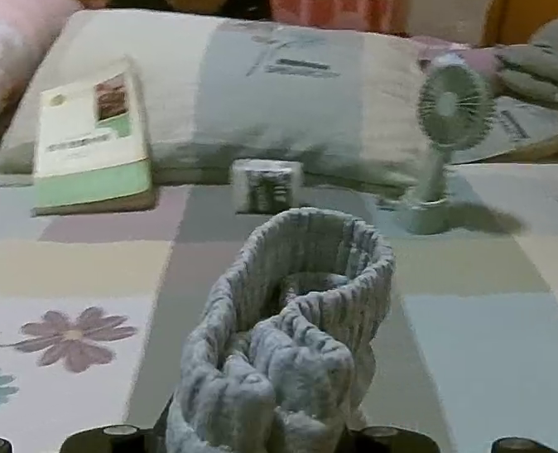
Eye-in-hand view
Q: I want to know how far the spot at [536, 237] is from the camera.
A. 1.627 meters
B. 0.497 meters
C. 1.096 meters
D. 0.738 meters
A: D
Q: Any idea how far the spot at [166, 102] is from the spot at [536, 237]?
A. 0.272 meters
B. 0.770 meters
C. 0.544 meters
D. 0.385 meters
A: C
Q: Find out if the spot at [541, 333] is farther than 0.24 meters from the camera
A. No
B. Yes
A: B
